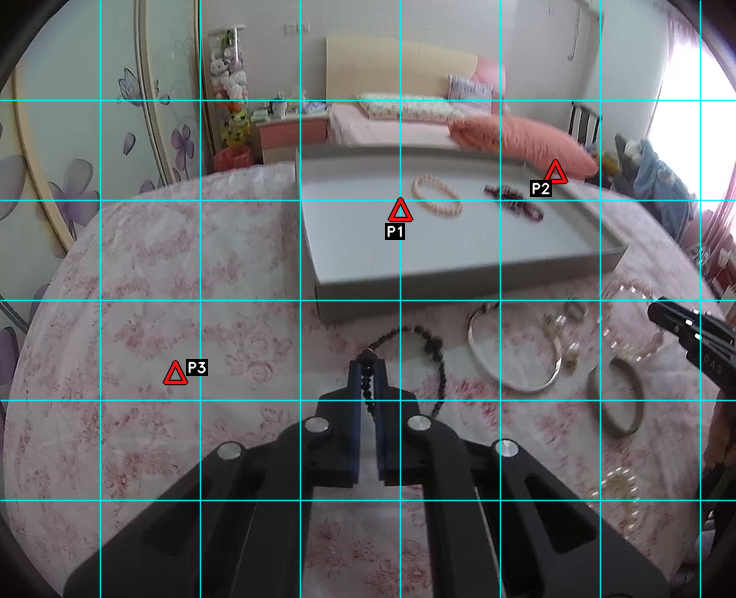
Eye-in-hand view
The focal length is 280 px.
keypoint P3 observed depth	5.3 inches
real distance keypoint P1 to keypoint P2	50.4 inches
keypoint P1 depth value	9.8 inches
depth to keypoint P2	40.2 inches
